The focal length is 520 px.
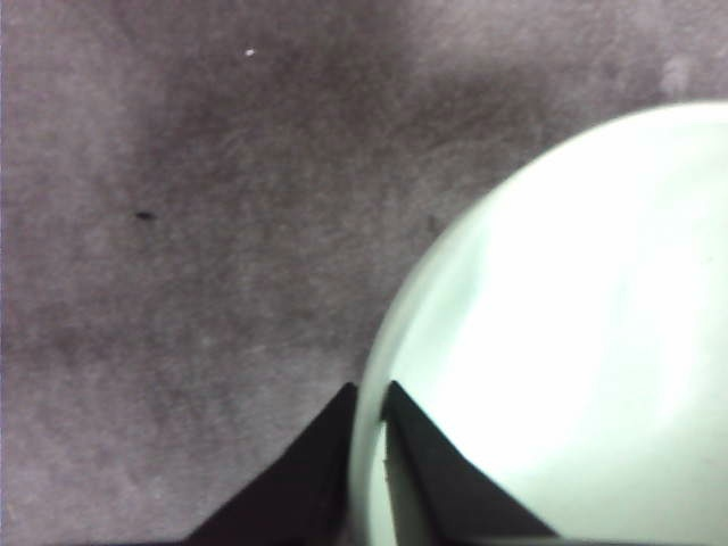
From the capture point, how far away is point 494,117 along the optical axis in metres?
0.142

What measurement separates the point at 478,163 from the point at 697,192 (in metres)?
0.055

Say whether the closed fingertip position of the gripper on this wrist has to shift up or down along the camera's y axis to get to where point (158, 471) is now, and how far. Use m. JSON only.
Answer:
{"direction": "down", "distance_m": 0.022}

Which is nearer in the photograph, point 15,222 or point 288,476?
point 288,476

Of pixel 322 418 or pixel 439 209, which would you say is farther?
pixel 439 209

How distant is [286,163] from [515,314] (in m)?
0.072

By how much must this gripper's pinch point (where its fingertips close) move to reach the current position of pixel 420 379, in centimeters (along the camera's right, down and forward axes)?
(1.1, -0.3, 0.6)

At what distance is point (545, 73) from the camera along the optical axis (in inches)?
5.66

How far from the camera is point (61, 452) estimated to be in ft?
0.425

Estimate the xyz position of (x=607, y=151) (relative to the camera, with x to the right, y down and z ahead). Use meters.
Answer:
(0.057, -0.029, 0.125)

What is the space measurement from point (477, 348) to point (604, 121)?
75mm

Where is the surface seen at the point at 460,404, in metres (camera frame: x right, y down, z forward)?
(0.023, 0.034, 0.135)

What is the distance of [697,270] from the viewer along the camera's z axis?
14.0 cm

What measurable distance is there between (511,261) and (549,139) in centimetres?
4.0

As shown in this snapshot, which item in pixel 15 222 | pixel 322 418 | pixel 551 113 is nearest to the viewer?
pixel 322 418

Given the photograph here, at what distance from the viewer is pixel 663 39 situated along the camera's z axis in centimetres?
14.9

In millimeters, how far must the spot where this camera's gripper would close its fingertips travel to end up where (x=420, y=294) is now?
28

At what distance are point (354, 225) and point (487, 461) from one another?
0.237 feet

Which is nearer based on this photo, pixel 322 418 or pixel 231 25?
pixel 322 418

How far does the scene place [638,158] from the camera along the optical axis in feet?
0.411

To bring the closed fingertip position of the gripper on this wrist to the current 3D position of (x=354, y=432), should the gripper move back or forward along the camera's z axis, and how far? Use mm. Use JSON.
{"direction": "back", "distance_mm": 19}

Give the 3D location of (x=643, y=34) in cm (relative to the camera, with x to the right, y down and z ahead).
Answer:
(7.7, -6.8, 14.8)

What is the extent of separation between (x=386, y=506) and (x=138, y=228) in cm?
8.8

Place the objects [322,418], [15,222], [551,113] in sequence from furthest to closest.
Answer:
[551,113] → [15,222] → [322,418]

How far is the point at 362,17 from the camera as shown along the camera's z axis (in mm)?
133

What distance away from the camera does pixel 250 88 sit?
130mm

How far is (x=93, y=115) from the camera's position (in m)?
0.124
